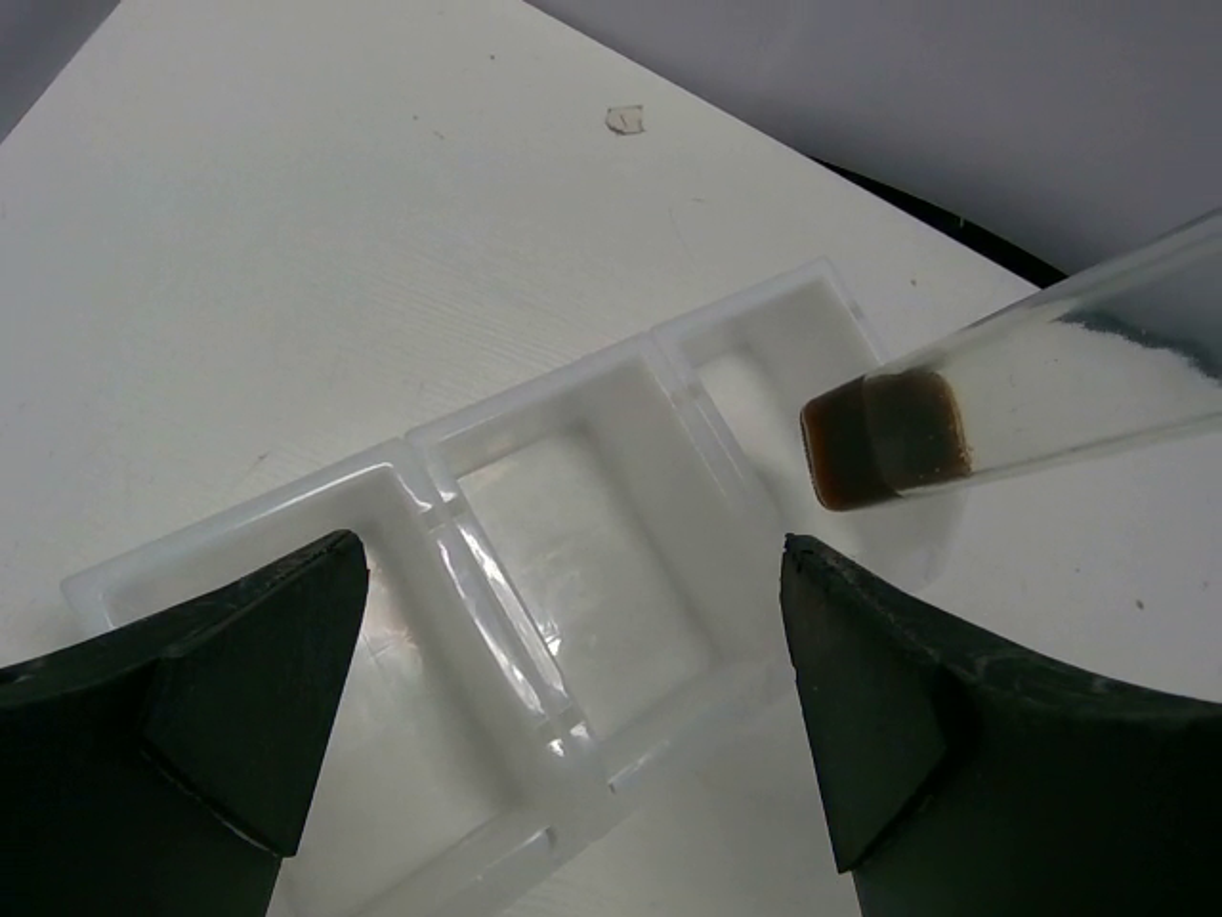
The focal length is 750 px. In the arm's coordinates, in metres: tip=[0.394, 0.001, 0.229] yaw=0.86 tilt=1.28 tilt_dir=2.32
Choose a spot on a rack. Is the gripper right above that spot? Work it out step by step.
Rack: at (573, 497)
Going straight down, the gripper lands at: (415, 666)
Gap right in the image ≈ 0.070 m
Gap up in the image ≈ 0.087 m
Image right, in the arm's axes = (cos(yaw), sin(yaw)) = (cos(0.86), sin(0.86)) = (0.652, 0.758)
Image up, in the arm's axes = (-sin(yaw), cos(yaw)) = (-0.758, 0.652)
Move = gap right × image right + gap up × image up = 0.070 × (0.652, 0.758) + 0.087 × (-0.758, 0.652) = (-0.020, 0.110) m
New position = tip + move = (0.394, 0.001) + (-0.020, 0.110) = (0.374, 0.111) m
Distance to move = √((-0.020)² + 0.110²) = 0.112 m
Lined up (within 0.02 m)? 0.112 ≥ 0.02, so no
